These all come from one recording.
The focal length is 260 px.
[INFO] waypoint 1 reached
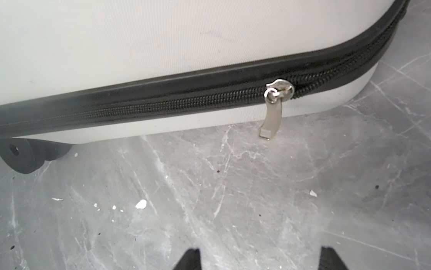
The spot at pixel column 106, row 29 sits 0.11 metres from the camera.
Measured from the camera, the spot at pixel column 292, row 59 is 0.12 metres away.
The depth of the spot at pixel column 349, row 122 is 0.21 metres.
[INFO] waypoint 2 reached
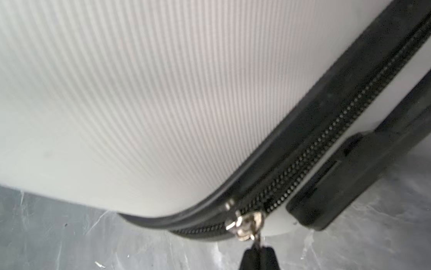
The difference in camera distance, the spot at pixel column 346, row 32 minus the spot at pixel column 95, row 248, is -0.25 metres.
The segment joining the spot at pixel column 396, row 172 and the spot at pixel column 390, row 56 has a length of 0.12 metres.
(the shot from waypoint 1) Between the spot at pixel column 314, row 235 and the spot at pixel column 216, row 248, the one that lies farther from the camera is the spot at pixel column 216, row 248.
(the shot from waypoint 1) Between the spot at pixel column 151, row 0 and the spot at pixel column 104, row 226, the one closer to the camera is the spot at pixel column 151, row 0.
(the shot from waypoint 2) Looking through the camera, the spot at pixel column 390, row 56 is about 0.07 metres away.
